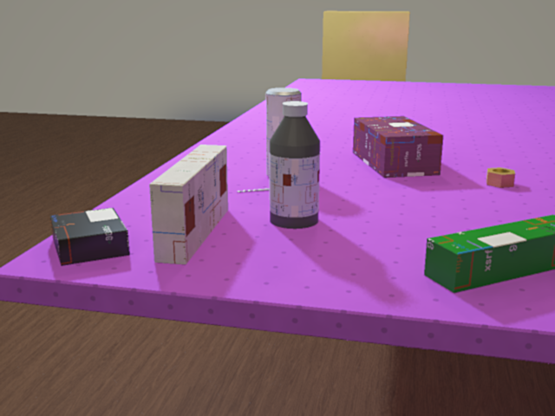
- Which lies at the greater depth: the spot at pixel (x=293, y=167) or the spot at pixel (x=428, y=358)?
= spot at pixel (x=428, y=358)
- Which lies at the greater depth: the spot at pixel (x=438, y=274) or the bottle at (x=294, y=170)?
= bottle at (x=294, y=170)
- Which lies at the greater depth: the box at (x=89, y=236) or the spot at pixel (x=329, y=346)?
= spot at pixel (x=329, y=346)
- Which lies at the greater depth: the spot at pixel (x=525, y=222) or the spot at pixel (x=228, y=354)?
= spot at pixel (x=228, y=354)
